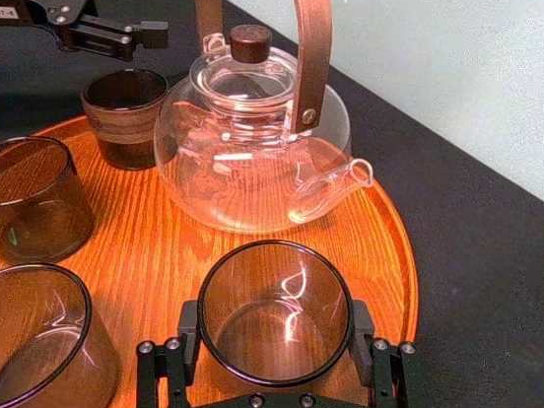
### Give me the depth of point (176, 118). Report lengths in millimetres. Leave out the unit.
259

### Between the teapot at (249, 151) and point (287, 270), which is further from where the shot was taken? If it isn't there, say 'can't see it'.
teapot at (249, 151)

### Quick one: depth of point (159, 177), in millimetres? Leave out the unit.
322

